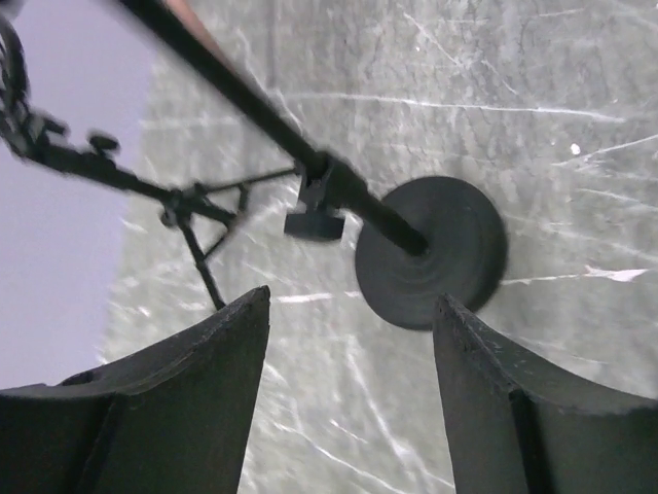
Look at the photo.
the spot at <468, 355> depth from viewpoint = 9.4 cm
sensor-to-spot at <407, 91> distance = 37.8 cm
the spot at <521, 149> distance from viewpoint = 30.1 cm
